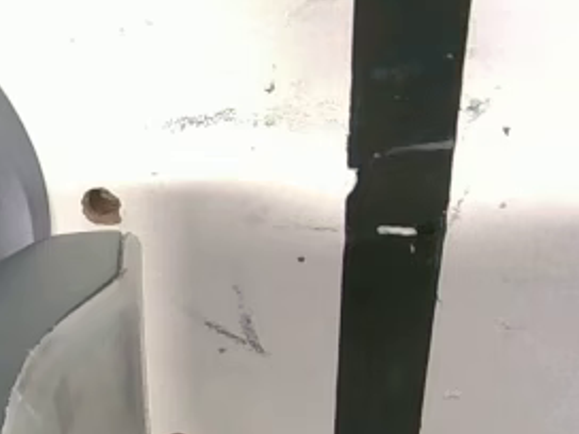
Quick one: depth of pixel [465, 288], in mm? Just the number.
186
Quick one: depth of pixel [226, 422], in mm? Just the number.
207
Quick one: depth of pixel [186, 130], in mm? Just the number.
172
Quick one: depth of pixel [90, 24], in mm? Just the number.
163
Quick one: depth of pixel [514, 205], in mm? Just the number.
178
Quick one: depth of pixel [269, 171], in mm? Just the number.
176
